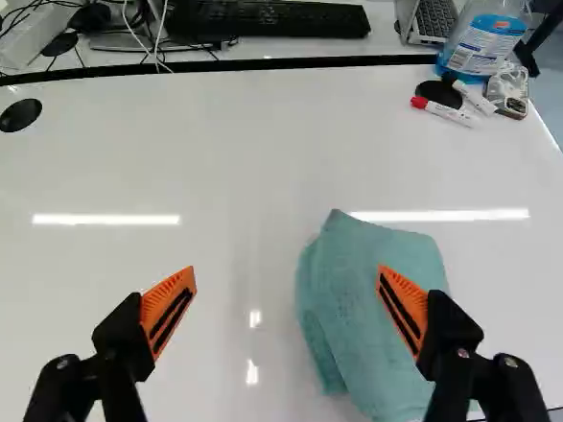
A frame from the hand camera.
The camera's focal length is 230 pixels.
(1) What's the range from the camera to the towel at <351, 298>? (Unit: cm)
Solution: 26.0 cm
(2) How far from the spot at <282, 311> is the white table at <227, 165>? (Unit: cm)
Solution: 24.3 cm
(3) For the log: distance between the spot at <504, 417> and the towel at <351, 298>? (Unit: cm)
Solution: 17.9 cm
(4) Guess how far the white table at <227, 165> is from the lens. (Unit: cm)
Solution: 38.4 cm
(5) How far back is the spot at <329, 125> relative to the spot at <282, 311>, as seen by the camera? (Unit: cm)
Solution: 13.2 cm
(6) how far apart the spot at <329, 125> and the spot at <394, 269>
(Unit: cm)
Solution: 27.0 cm
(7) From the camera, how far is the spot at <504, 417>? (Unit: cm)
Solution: 8.2 cm
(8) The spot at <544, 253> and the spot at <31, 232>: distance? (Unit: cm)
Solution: 75.6 cm
